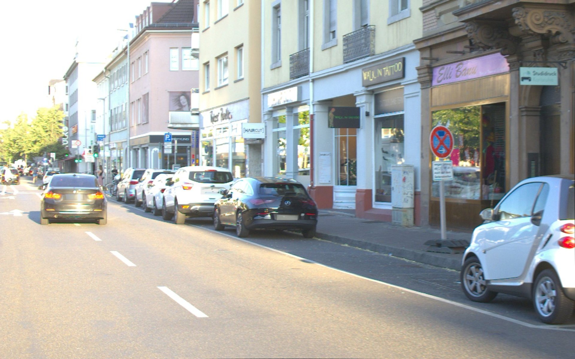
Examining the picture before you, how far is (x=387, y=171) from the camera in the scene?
94.6 feet

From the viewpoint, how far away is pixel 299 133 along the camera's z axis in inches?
1449

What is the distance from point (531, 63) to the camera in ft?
65.4

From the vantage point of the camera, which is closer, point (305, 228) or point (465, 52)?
point (465, 52)

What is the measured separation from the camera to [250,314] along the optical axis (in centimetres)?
1104

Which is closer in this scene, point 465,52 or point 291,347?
point 291,347

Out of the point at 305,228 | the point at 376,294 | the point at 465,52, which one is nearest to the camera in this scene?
the point at 376,294

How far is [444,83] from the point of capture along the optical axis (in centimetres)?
2396

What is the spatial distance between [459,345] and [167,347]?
261cm

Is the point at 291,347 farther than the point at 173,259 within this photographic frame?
No

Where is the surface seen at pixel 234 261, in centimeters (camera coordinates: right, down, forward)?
(-88, 146, 1764)

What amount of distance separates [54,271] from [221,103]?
35213mm

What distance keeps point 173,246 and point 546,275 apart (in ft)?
36.2

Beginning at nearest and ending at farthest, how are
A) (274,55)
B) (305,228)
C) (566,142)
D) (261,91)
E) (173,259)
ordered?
(173,259) < (566,142) < (305,228) < (274,55) < (261,91)

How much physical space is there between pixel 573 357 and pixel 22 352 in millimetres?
4693

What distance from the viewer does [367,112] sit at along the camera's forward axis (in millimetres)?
29063

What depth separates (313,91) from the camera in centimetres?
3472

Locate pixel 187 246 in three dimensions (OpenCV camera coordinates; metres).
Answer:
(-2.01, 1.42, 20.90)

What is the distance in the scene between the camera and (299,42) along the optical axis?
36.5 m

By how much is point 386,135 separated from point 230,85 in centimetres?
2016

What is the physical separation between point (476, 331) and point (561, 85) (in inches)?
356

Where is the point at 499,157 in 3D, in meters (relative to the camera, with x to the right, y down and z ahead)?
(5.00, -0.42, 23.94)

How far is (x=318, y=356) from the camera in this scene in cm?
854
